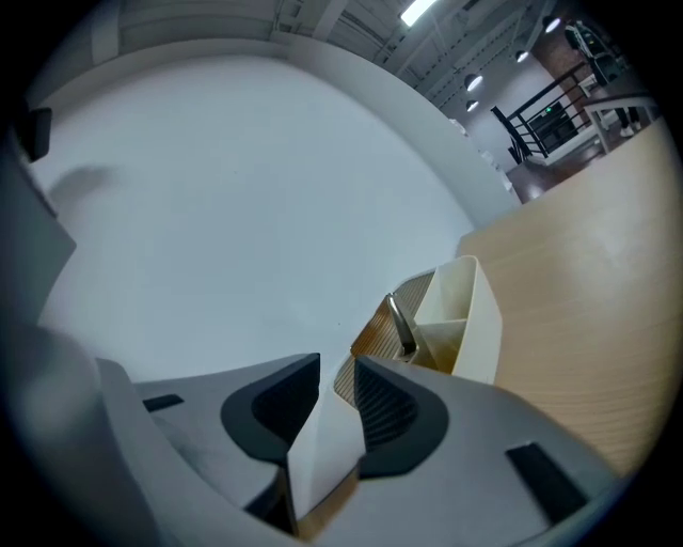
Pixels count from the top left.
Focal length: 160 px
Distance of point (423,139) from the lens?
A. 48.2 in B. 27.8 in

B

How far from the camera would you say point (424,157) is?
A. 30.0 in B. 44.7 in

A

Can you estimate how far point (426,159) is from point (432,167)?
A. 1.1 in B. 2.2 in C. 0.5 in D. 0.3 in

B

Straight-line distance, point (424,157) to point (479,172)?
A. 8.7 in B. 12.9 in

B

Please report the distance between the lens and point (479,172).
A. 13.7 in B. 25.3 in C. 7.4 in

B

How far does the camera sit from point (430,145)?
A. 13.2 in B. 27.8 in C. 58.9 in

B

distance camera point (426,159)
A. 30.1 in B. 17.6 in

A

